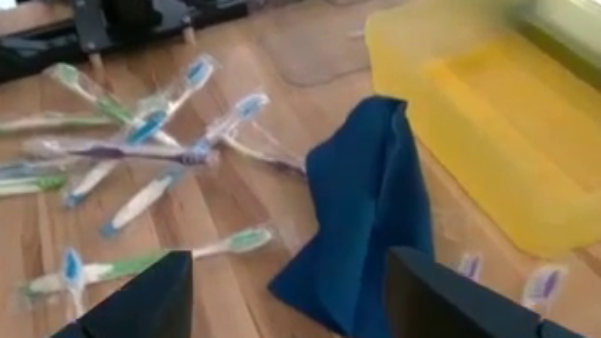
* **depth of the surface at [533, 102]:** 0.52 m.
* **the surface at [69, 84] camera depth:** 0.55 m.
* **nearer to lens (the surface at [125, 191] / the surface at [540, 212]):** The surface at [540, 212].
* **shallower of the surface at [594, 170] and the surface at [2, 326]:** The surface at [2, 326].
* **the surface at [589, 232] z-depth:** 0.39 m.
